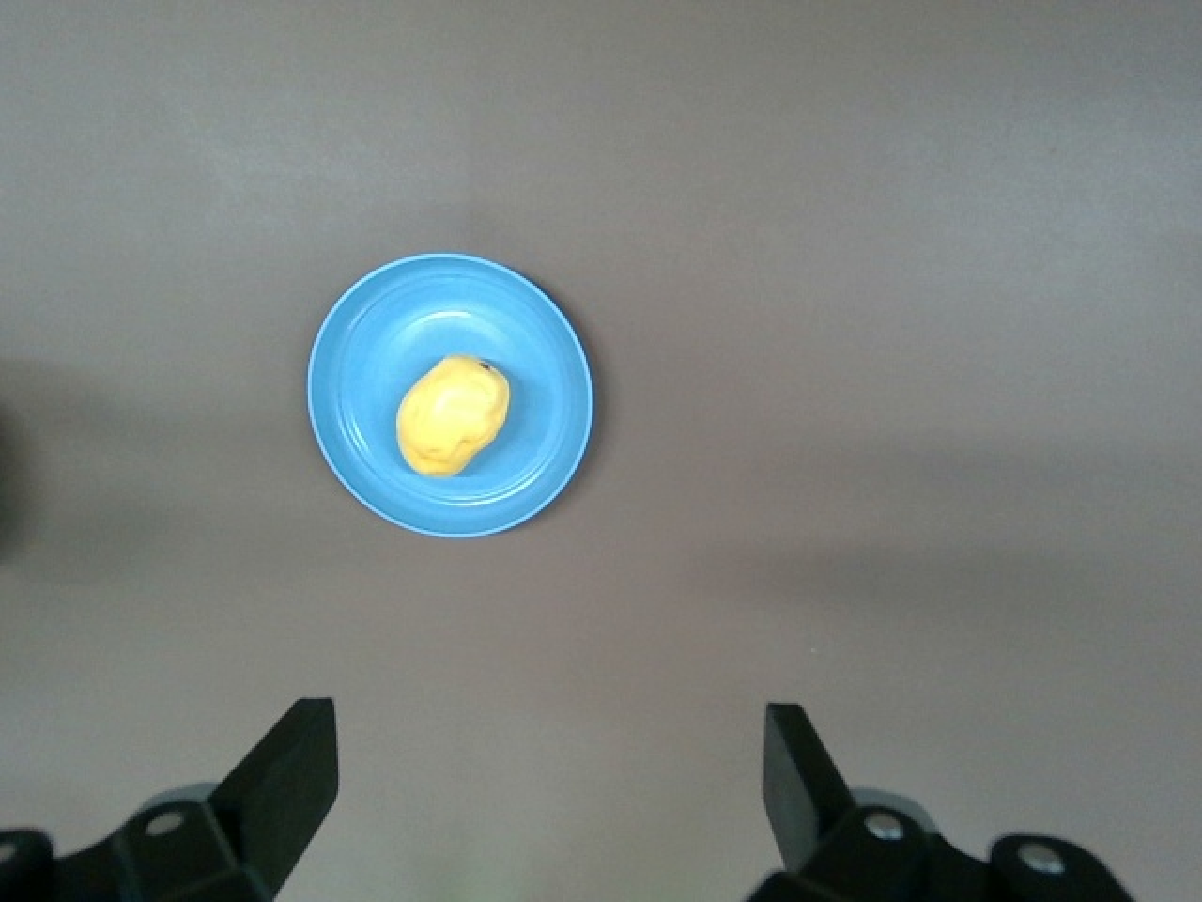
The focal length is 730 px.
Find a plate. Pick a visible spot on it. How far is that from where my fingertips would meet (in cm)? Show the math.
Where the fingertips would meet: at (557, 718), depth ≈ 16.4 cm
Plate: at (423, 309), depth ≈ 50.8 cm
Forward = object depth - fingertip depth = 50.8 - 16.4 = 34.4 cm
Right of the fingertips ≈ -11.7 cm
Down from the fingertips ≈ -16.1 cm
Distance = sqrt(forward^2 + right^2 + down^2) = sqrt(34.4^2 + (-11.7)^2 + (-16.1)^2) = 39.7 cm
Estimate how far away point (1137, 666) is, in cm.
55.1
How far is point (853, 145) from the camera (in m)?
0.48
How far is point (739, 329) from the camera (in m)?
0.51
